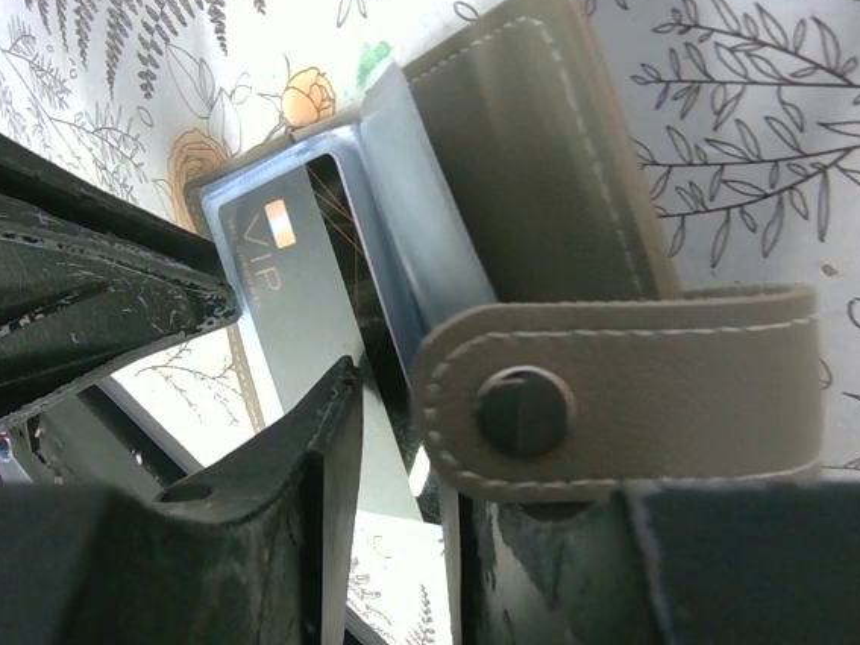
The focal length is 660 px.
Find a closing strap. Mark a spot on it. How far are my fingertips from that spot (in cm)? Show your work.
Where the fingertips would meet: at (396, 369), depth ≈ 14.9 cm
Closing strap: at (616, 380), depth ≈ 6.2 cm
Forward = object depth - fingertip depth = 6.2 - 14.9 = -8.7 cm
Right of the fingertips ≈ 2.1 cm
Down from the fingertips ≈ -1.0 cm
Straight-line distance = √(forward² + right² + down²) = √((-8.7)² + 2.1² + (-1.0)²) = 9.0 cm
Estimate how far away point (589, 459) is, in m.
0.06
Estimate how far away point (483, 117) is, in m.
0.10
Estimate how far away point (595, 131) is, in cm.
9.2
